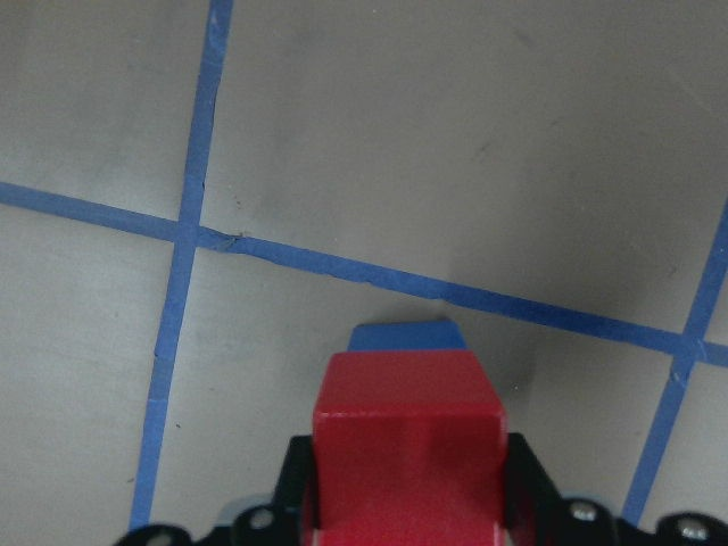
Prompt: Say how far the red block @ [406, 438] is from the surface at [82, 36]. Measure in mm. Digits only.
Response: 221

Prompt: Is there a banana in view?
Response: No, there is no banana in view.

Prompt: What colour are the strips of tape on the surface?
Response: Blue

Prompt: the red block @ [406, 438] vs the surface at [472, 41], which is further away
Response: surface at [472, 41]

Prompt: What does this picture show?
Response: A gripper at the bottom of the view holds a red block over a blue object on a grey surface marked with crossing lines of blue tape.

